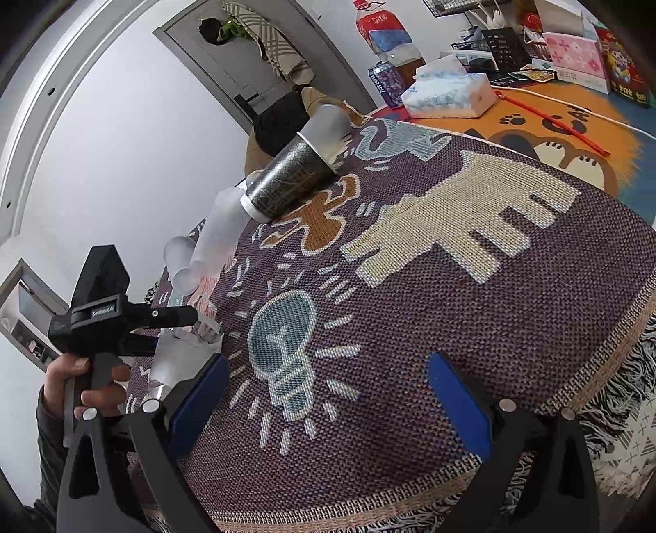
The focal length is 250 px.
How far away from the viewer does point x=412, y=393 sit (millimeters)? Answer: 127 mm
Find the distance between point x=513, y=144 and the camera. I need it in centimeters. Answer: 19 cm
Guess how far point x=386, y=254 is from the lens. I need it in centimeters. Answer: 20 cm
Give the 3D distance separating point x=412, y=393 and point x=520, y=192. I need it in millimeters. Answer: 176 mm
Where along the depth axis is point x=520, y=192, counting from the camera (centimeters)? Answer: 15 cm
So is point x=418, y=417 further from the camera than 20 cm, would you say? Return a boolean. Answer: false
